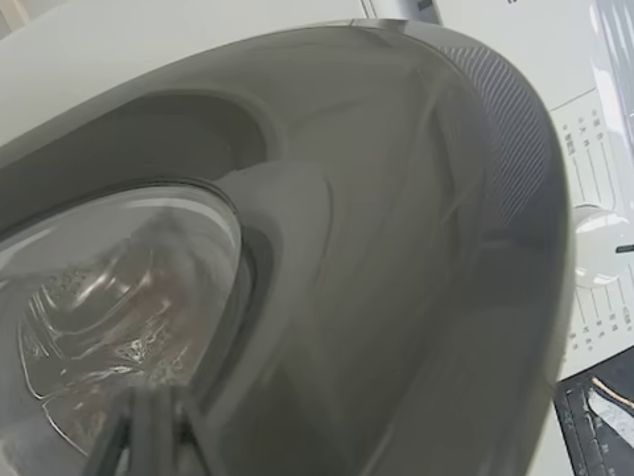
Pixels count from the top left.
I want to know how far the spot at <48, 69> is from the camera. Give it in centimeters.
40 cm.
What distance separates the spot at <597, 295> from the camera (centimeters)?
49 cm.
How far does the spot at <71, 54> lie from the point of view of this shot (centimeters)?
40 cm.
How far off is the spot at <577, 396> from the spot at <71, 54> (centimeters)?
43 cm.
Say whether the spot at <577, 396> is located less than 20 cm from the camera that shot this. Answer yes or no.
No.
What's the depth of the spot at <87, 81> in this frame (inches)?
16 in.
